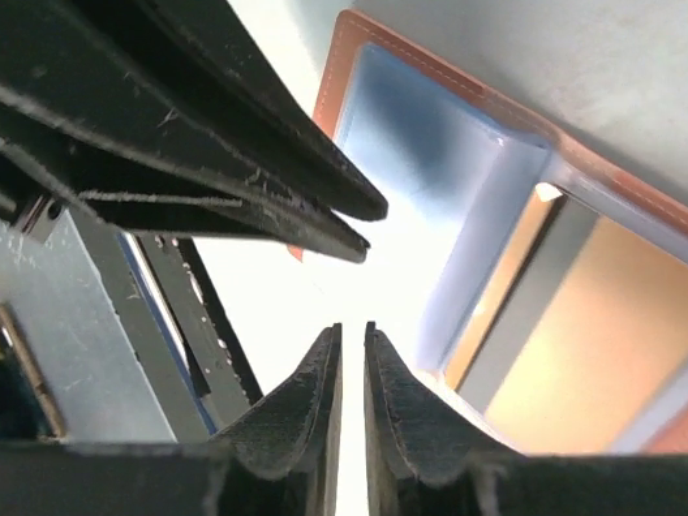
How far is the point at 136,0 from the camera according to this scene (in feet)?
0.388

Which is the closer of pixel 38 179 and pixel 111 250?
pixel 38 179

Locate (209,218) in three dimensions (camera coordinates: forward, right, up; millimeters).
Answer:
(168, -40, 12)

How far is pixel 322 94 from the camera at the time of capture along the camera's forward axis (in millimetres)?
201

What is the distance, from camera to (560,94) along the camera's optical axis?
14.8 cm

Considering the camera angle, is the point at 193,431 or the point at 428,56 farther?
the point at 193,431

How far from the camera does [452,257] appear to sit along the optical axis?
0.573 feet

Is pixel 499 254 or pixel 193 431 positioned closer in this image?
pixel 499 254

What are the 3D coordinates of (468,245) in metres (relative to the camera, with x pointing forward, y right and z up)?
(0.170, 0.038, 0.004)

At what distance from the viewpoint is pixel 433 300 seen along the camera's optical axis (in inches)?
7.33

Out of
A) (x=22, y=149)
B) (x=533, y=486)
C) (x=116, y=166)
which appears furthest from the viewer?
(x=116, y=166)

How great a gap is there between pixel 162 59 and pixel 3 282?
56.3cm

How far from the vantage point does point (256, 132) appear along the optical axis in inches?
5.69

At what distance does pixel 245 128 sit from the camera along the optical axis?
0.144m

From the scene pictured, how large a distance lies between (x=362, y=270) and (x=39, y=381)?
1.801ft

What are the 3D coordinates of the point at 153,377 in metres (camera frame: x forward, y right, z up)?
(0.393, -0.133, -0.084)

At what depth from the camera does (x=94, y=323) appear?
0.440 m

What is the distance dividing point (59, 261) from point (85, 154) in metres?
0.341

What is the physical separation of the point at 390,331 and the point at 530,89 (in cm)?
9.7

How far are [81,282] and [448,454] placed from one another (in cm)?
41.7

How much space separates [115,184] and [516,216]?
109 millimetres

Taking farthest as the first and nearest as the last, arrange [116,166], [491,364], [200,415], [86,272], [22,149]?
[86,272]
[200,415]
[491,364]
[116,166]
[22,149]

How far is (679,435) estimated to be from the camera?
148 mm
